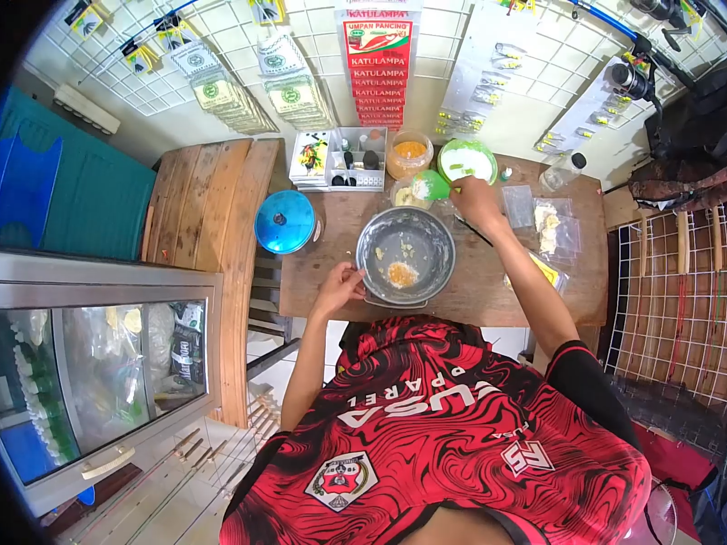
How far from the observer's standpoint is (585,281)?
24.87 inches

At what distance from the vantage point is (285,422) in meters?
0.41

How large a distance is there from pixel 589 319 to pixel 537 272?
19.89 inches

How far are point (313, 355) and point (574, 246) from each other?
29.29 inches

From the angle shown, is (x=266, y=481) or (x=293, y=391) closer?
(x=266, y=481)

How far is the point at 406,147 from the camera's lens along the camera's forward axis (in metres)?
0.69

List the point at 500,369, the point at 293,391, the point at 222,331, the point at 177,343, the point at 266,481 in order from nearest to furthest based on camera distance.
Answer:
the point at 266,481 → the point at 500,369 → the point at 293,391 → the point at 177,343 → the point at 222,331

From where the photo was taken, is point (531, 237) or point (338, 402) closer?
point (338, 402)

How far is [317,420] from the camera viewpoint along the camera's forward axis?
0.33 m

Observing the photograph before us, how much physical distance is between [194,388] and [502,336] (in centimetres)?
143.0

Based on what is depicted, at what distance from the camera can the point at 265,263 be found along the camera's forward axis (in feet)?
4.55

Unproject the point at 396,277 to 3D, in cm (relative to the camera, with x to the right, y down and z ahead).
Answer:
(7.6, 1.1, 64.1)

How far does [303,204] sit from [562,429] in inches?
24.03

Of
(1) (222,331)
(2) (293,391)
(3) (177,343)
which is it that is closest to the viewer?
(2) (293,391)

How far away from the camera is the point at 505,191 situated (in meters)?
0.68

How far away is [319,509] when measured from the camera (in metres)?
0.17

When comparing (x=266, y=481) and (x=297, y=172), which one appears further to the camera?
(x=297, y=172)

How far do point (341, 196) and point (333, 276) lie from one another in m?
0.28

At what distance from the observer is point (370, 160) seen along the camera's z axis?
65.7 centimetres

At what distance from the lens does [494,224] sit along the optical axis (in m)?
0.40

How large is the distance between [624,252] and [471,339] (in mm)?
659

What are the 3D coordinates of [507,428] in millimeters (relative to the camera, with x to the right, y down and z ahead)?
(145, 162, 227)

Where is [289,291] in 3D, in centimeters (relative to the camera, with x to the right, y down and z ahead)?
(-19.2, 4.8, 71.2)
